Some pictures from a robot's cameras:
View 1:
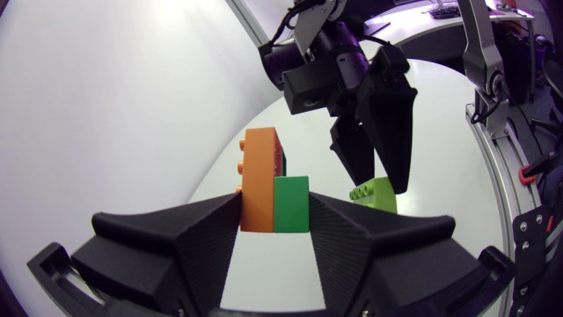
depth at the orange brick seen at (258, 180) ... 10.7 centimetres.
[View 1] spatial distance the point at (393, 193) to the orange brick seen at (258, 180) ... 10.6 centimetres.
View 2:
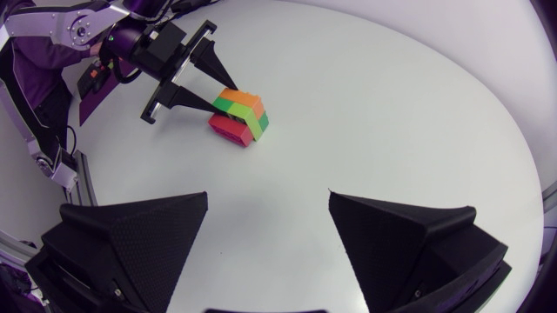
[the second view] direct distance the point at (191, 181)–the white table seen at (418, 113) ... 40.7 centimetres.
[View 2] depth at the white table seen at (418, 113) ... 28.7 centimetres.
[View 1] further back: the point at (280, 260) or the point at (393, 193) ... The point at (280, 260).
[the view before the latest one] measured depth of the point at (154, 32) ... 65.6 centimetres.
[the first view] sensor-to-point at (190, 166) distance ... 74.2 centimetres.
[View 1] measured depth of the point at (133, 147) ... 56.9 centimetres.
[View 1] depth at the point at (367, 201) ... 14.4 centimetres.
